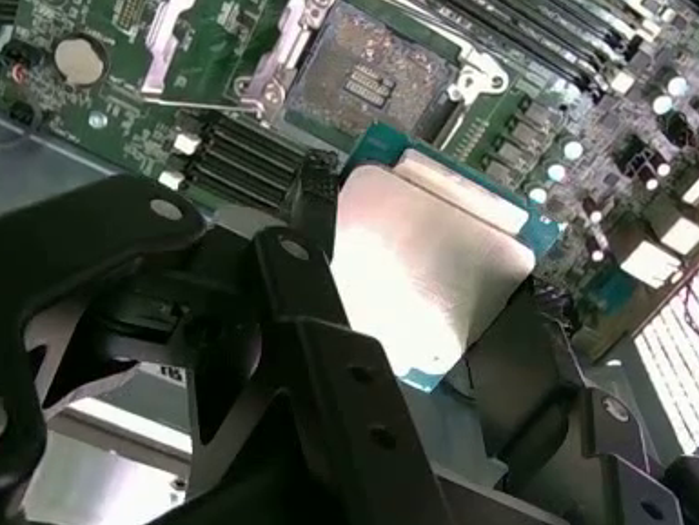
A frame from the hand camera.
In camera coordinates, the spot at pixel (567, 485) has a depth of 10.2 centimetres.
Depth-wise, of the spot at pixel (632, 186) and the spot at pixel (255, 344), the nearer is the spot at pixel (255, 344).
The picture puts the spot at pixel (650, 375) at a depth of 31.6 centimetres.
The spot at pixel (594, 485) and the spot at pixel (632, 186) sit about 27.0 centimetres from each other.
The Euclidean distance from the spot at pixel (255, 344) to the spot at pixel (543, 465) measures 5.0 centimetres.
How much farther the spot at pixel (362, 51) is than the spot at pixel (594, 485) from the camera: 21.1 centimetres.
